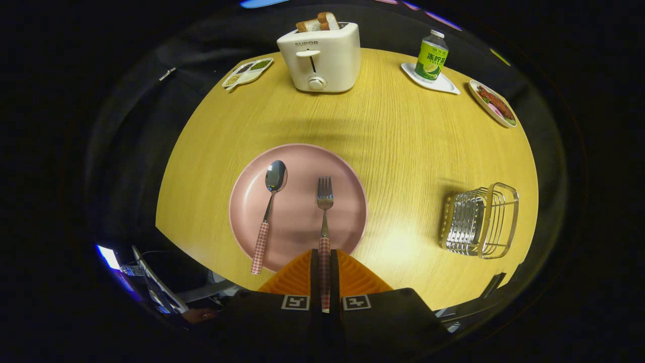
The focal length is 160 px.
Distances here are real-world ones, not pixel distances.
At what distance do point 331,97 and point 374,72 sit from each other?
6.17 inches

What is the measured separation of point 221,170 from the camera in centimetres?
28.7

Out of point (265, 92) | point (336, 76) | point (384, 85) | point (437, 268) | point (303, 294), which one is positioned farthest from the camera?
point (265, 92)

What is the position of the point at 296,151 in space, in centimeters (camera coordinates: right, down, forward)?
(-4.7, -6.7, 25.4)

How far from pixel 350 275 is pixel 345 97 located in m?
0.34

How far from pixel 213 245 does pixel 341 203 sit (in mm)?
268

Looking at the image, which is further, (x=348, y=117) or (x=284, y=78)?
(x=284, y=78)

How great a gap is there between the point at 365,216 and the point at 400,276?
0.13 meters

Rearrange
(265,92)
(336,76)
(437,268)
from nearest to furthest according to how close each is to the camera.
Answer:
(437,268) < (336,76) < (265,92)

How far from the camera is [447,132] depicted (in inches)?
9.27

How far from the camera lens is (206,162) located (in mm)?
301

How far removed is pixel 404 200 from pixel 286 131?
0.24 metres

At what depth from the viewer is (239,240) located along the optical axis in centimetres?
22.3

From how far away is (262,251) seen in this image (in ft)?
0.69

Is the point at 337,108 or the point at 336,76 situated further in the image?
the point at 337,108

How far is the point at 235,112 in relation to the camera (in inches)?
12.81

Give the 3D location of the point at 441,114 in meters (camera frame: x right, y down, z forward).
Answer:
(0.236, -0.175, 0.246)

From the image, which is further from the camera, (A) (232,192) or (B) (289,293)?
(A) (232,192)

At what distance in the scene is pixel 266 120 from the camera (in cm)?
30.1

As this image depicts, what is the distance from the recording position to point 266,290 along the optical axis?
7.6 centimetres

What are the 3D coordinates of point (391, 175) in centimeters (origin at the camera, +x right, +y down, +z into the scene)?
(9.9, -2.2, 23.7)

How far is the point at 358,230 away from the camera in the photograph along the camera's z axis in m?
0.21

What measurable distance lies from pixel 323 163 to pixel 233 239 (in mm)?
222
